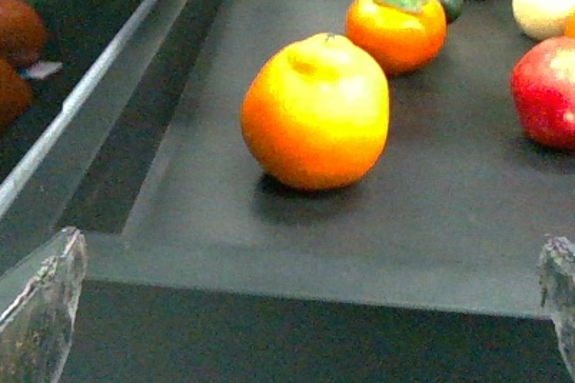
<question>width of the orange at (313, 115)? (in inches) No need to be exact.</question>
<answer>3</answer>
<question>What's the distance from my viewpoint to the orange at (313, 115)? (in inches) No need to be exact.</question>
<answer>12</answer>
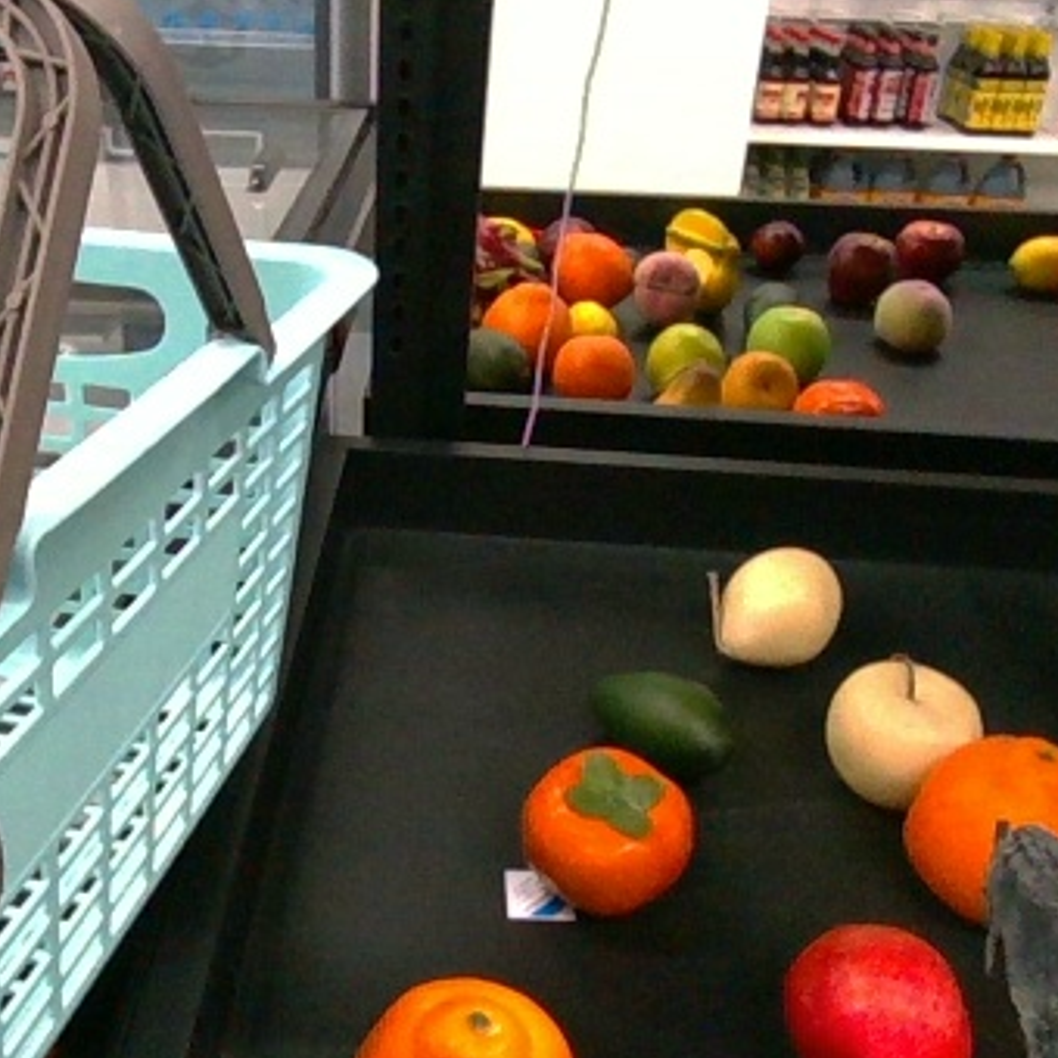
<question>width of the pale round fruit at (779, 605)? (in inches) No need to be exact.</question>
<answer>3</answer>
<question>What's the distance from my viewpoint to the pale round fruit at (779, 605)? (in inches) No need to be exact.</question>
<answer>32</answer>
